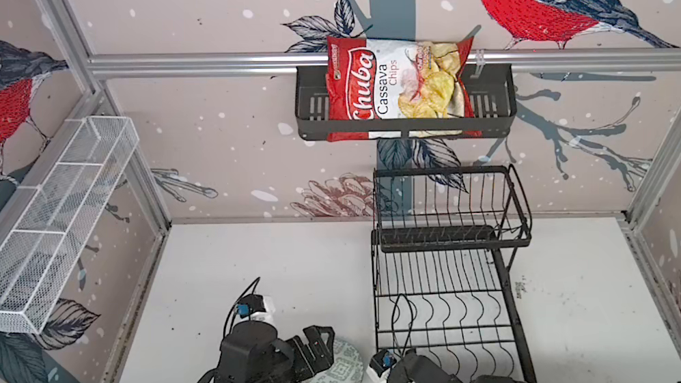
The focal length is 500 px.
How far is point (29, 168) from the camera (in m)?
0.804
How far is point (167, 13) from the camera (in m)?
0.893
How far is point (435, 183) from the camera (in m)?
1.218
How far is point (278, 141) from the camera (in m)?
1.104
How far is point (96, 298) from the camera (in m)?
1.002
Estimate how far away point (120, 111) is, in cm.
103.5
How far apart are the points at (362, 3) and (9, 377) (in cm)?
85.5
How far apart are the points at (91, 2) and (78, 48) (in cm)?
8.5
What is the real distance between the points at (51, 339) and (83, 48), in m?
0.532
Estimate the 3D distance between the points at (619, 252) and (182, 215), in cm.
108.1
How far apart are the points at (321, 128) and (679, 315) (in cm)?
87.7
